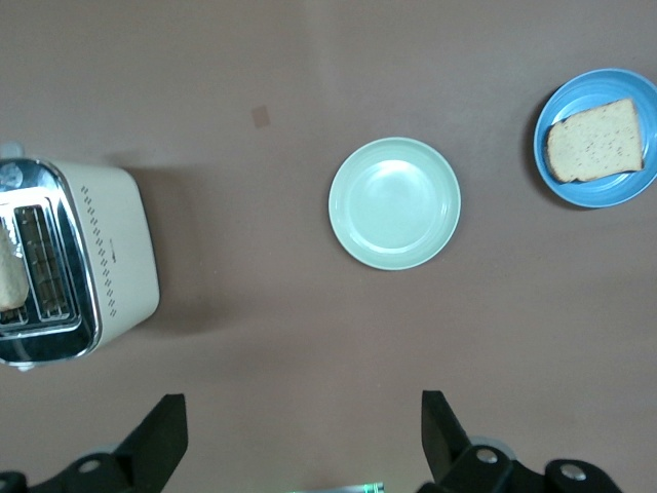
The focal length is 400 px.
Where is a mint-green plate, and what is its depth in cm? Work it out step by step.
Location: (395, 194)
Edges: (329, 203), (460, 203)
Apparent size = 460 − 329 = 131 px
Physical size ≈ 20.0 cm
Distance = focal length × physical size / apparent size = 400 × 20.0 / 131 = 61.1 cm
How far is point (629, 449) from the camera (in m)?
0.668
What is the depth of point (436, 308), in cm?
64.5
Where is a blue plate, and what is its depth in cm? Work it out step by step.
Location: (596, 87)
Edges: (595, 70), (595, 206)
Apparent size = 206 − 70 = 136 px
Physical size ≈ 19.8 cm
Distance = focal length × physical size / apparent size = 400 × 19.8 / 136 = 58.2 cm
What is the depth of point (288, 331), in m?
0.658
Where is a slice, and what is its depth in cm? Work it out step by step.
Location: (593, 144)
Edges: (586, 109), (600, 177)
Apparent size = √((600 − 586)² + (177 − 109)²) = 69 px
Physical size ≈ 10.1 cm
Distance = focal length × physical size / apparent size = 400 × 10.1 / 69 = 58.6 cm
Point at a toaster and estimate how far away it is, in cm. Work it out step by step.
Location: (74, 218)
Edges: (79, 164), (79, 356)
Apparent size = 356 − 164 = 192 px
Physical size ≈ 24.0 cm
Distance = focal length × physical size / apparent size = 400 × 24.0 / 192 = 50.0 cm
